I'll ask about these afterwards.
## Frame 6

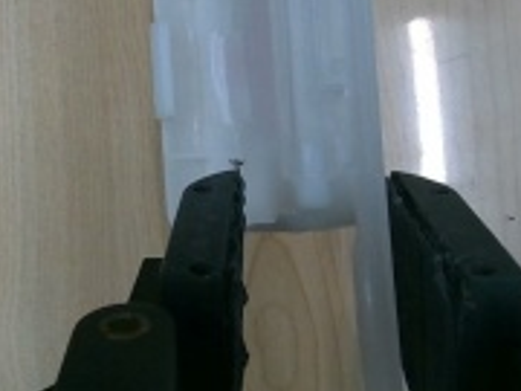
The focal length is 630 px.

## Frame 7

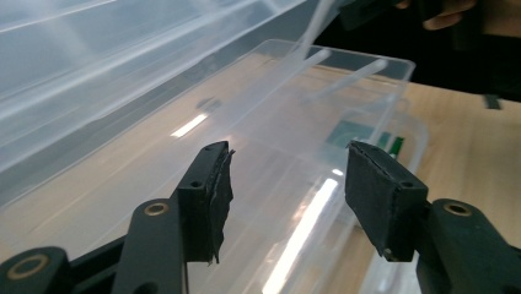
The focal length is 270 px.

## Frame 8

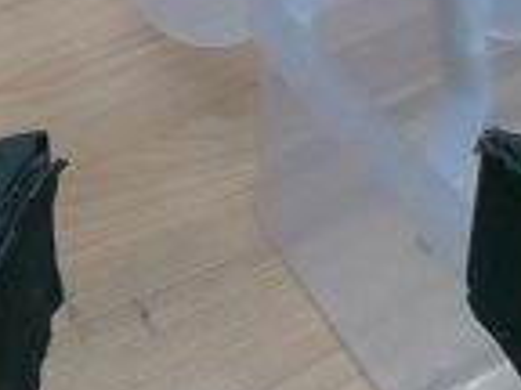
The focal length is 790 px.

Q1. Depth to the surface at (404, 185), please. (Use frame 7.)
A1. 71 millimetres

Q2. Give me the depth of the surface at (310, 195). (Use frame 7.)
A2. 345 millimetres

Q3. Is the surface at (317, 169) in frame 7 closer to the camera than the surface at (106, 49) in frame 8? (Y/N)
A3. N

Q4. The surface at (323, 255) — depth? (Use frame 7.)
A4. 284 millimetres

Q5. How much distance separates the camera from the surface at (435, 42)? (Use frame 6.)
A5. 179 millimetres

